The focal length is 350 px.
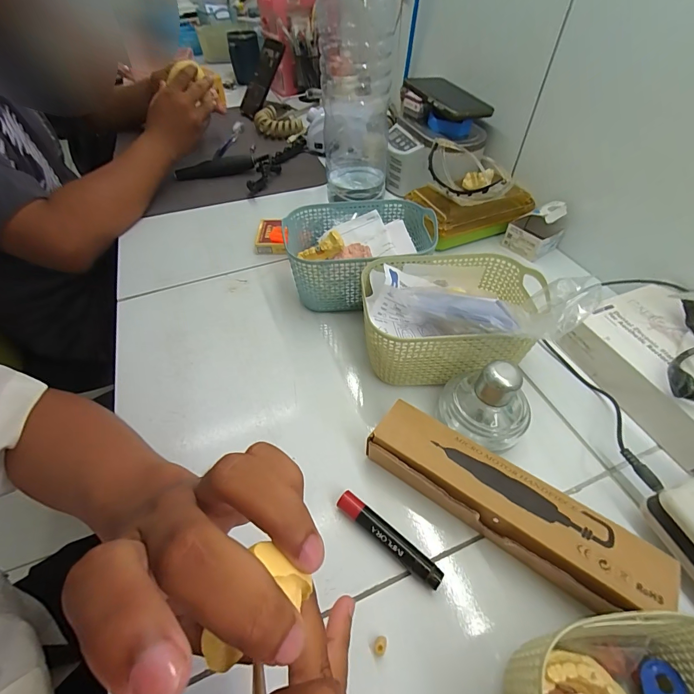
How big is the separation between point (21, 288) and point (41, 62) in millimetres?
821

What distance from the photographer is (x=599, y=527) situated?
0.245m

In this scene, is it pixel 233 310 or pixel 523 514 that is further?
pixel 233 310

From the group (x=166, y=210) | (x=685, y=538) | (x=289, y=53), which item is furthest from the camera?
(x=289, y=53)

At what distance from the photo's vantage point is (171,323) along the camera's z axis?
436 mm

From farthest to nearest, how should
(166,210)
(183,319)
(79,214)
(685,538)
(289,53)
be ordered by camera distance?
(289,53) > (166,210) > (79,214) > (183,319) > (685,538)

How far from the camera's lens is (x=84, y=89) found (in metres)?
1.046

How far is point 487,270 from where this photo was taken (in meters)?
0.387

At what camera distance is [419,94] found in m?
0.556

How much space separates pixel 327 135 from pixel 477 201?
0.346 metres

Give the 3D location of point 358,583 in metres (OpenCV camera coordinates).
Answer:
(0.008, 0.174, 0.259)

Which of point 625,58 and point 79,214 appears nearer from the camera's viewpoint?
point 79,214

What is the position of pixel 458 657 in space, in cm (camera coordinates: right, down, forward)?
(7.2, 19.9, 22.6)

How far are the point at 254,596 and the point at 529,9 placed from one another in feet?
3.595

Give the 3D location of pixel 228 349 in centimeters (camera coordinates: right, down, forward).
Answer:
(-13.7, 0.3, 40.7)

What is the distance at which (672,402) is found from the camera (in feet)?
1.004

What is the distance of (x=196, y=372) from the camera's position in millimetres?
388

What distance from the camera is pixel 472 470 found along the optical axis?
0.887 feet

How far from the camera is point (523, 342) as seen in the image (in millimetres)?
311

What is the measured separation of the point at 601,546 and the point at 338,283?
0.314 metres

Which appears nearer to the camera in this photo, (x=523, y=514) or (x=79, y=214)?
(x=523, y=514)

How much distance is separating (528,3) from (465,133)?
0.462 m

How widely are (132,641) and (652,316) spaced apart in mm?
471
